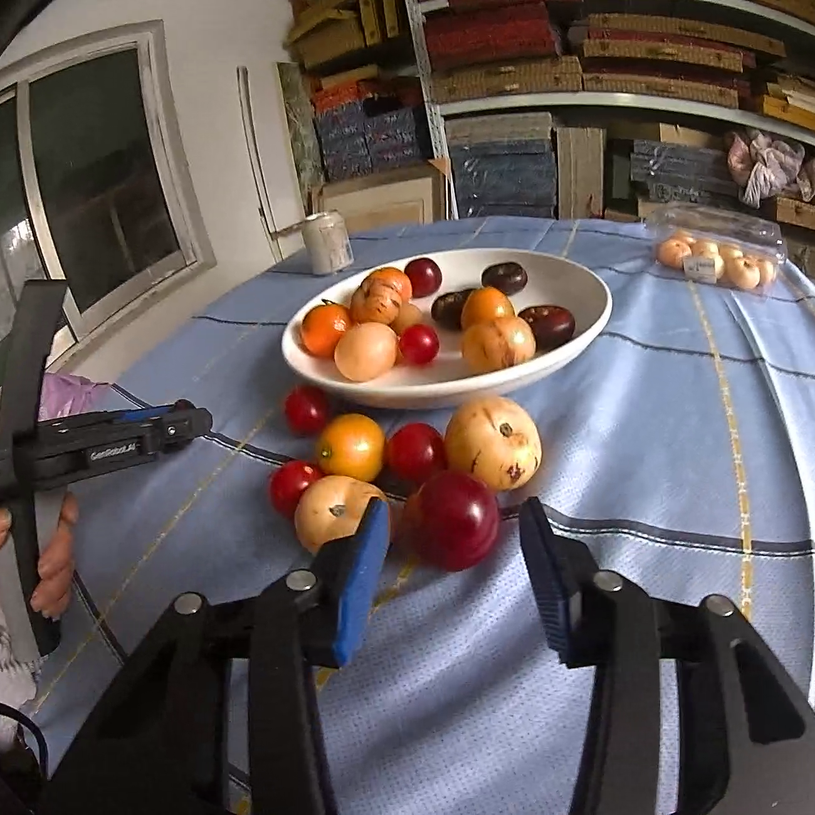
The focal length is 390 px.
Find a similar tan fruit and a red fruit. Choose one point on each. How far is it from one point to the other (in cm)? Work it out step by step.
Similar tan fruit: pixel (491, 437), depth ≈ 17.0 cm
Red fruit: pixel (452, 516), depth ≈ 14.2 cm
Gap in the image plane ≈ 3.3 cm
Depth gap = 17.0 - 14.2 = 2.8 cm
Straight-line distance = sqrt(gap in the image plane^2 + depth gap^2) = sqrt(3.3^2 + 2.8^2) = 4.3 cm
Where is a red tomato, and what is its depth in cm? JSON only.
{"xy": [293, 476], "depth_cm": 17.7}
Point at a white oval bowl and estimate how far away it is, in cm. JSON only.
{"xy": [557, 281], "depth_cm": 32.6}
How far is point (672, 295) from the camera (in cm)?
32.8
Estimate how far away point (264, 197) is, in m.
1.29
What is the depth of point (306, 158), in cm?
138.1
